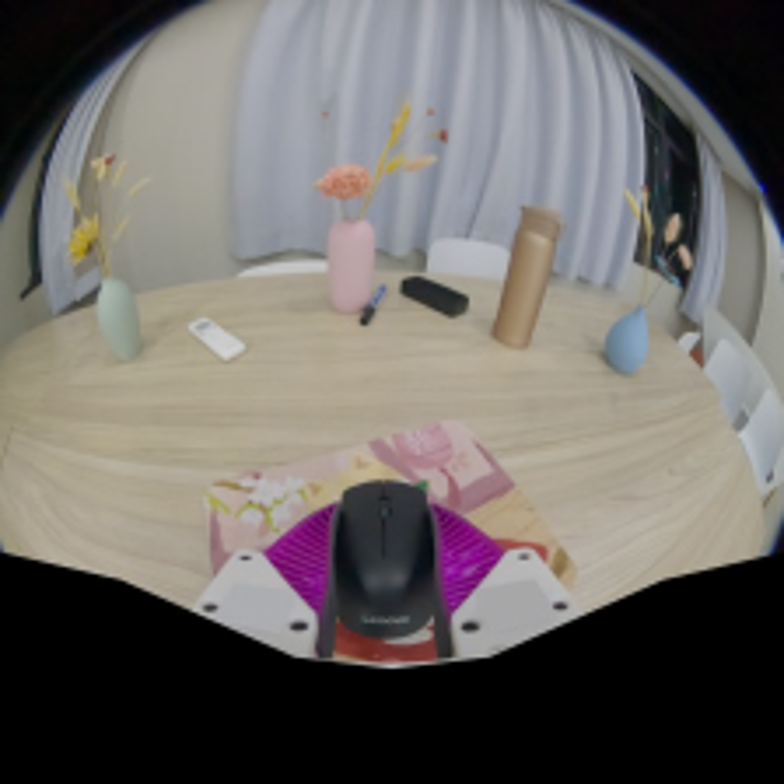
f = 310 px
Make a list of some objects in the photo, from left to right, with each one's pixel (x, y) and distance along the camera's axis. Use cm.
- white remote control: [204, 330], 39.1 cm
- pink flower: [344, 180], 30.9 cm
- pink vase: [351, 243], 39.2 cm
- black case: [442, 299], 49.0 cm
- pink floral mouse pad: [449, 460], 26.7 cm
- white chair: [470, 257], 97.2 cm
- brown bottle: [533, 250], 33.7 cm
- blue vase: [628, 341], 38.2 cm

